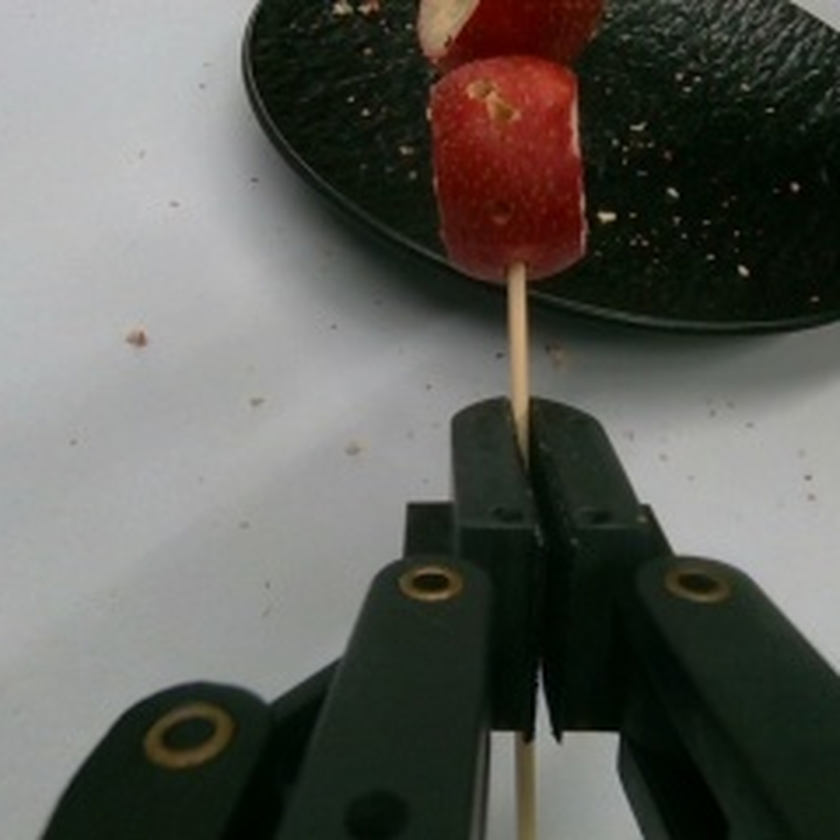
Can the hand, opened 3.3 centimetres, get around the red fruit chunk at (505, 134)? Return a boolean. true
